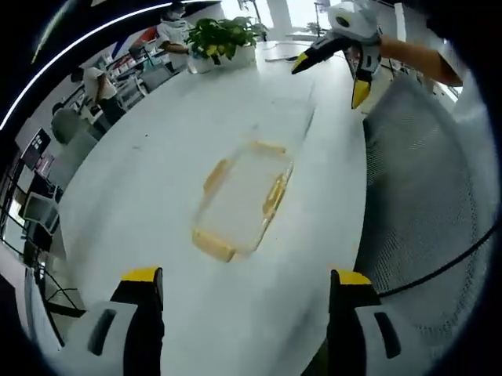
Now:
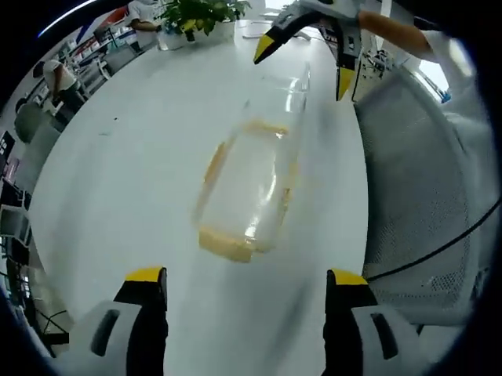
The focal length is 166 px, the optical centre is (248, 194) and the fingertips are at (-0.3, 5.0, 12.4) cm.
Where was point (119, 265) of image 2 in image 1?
[131, 256]
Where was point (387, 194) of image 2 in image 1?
[392, 207]
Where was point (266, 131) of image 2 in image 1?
[268, 151]
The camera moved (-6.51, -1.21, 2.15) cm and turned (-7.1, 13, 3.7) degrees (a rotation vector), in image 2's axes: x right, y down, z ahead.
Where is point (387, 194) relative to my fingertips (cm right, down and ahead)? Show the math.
In image 1: (392, 207)
Lens distortion: too large to triangulate
Estimated depth ≈ 20.0 cm
Right of the camera ≈ 22.7 cm
Down from the camera ≈ 0.1 cm
Offset = (right, down, depth) - fingertips = (22.7, 0.1, 20.0) - (-0.3, 5.0, 12.4) = (23.0, -4.9, 7.6) cm
Between the fingers? no
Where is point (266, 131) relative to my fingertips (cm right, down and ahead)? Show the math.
In image 1: (268, 151)
Lens distortion: small
With the camera's turn undone = (268, 151) rotated by (7.1, -13, -3.7) degrees = (227, 128)
Parallax in x = 227 - 266 = -39 px
Pixels from centre = 227 - 248 = -21 px
Depth = (focal length * move right - pixels from centre * move ahead) / parallax = (166 * (-6.51) - (-21) * 2.15) / (-39) = (-1080.66 - (-45.15)) / (-39) = -1035.51 / (-39) = 26.6 cm
Right of the camera ≈ 2.9 cm
Down from the camera ≈ -10.5 cm
Offset = (right, down, depth) - fingertips = (2.9, -10.5, 26.6) - (-0.3, 5.0, 12.4) = (3.2, -15.5, 14.2) cm
Between the fingers? no
